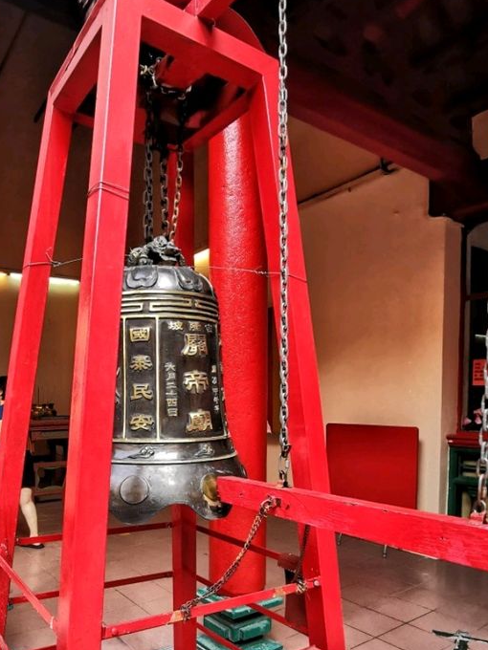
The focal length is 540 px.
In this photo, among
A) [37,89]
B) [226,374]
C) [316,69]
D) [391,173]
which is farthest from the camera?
[37,89]

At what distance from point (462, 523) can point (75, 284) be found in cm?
935

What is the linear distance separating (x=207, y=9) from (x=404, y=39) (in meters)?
2.71

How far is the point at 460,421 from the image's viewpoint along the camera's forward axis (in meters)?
5.05

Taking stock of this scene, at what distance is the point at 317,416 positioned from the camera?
1.80 meters

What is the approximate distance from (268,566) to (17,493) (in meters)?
2.89

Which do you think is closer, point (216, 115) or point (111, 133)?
point (111, 133)

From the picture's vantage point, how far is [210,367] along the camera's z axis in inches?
72.4

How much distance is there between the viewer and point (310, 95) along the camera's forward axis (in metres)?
3.70

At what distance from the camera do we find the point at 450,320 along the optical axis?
16.5 ft

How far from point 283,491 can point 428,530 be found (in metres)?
0.36

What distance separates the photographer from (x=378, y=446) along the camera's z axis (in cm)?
505

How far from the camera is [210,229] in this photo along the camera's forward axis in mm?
3228

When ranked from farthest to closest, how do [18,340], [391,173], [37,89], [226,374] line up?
[37,89] → [391,173] → [226,374] → [18,340]

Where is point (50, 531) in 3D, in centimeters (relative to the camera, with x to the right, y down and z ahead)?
(-197, 210, 527)

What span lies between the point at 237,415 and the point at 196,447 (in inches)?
53.6

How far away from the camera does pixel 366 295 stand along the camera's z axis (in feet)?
18.4

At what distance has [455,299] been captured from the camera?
16.7 ft

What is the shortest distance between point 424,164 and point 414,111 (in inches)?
17.4

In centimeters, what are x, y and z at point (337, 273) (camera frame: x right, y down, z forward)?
(102, -55, 594)

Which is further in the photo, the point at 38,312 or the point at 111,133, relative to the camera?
the point at 38,312

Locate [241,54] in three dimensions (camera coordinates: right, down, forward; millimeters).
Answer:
(-10, -865, 1760)

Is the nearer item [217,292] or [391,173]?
[217,292]
